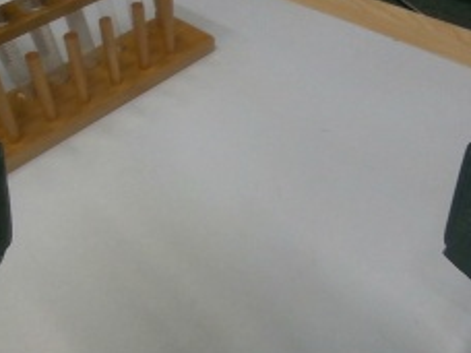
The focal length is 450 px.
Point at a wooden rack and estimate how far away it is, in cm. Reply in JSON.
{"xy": [27, 118], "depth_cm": 33.9}
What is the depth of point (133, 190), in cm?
30.3
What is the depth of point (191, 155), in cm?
32.3
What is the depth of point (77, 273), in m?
0.260
